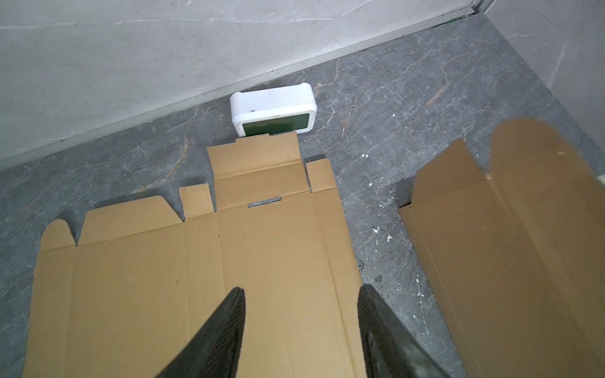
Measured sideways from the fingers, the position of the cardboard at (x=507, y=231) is seven inches to the right.
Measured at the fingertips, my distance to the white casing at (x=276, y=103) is eleven inches.
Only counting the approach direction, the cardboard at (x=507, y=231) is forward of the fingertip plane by three inches.
